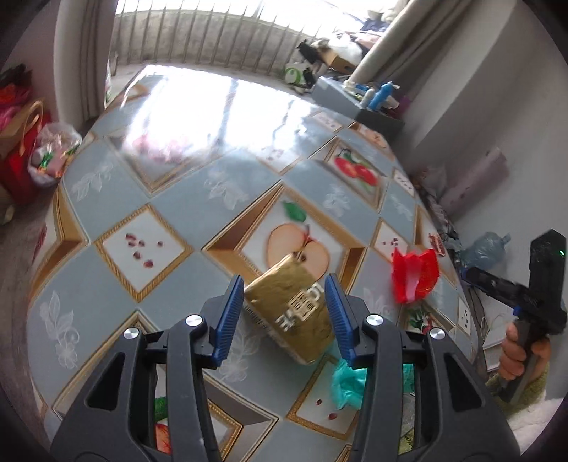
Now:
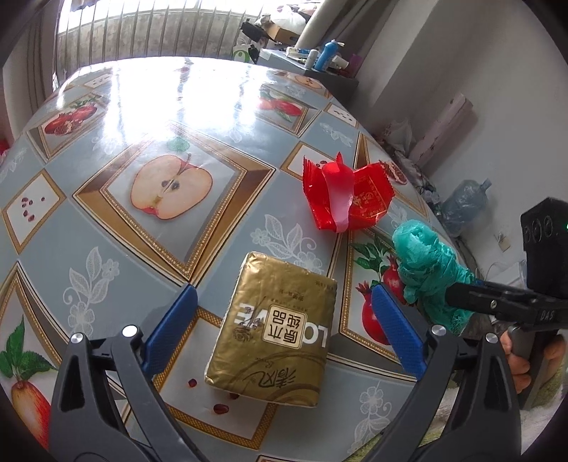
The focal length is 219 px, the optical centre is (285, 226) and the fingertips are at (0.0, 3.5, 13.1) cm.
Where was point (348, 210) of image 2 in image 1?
[415, 290]
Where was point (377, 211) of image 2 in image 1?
[427, 287]
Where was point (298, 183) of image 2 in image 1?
[382, 262]
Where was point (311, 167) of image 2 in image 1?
[398, 256]
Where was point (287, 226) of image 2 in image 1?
[375, 297]
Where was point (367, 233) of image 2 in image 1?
[418, 302]
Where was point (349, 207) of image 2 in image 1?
[416, 287]
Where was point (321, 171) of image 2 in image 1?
[404, 259]
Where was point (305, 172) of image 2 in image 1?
[394, 260]
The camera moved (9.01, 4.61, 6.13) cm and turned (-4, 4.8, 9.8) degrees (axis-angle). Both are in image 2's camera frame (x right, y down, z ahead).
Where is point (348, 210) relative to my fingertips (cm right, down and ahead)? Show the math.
In image 1: (415, 290)
Lens distortion: too large to triangulate
Estimated depth: about 17.3 cm
Right of the camera: about 5.2 cm
Down from the camera: about -1.3 cm
From the fingertips = (right, down, depth) - fingertips = (5.2, -1.3, 17.3) - (0.0, 3.5, 13.1) = (5.2, -4.8, 4.2) cm
Between the fingers? no
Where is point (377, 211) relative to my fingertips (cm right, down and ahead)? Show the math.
In image 1: (427, 287)
Lens distortion: too large to triangulate
Estimated depth: about 19.5 cm
Right of the camera: about 8.8 cm
Down from the camera: about -1.4 cm
From the fingertips = (right, down, depth) - fingertips = (8.8, -1.4, 19.5) - (0.0, 3.5, 13.1) = (8.8, -4.9, 6.4) cm
Between the fingers? no
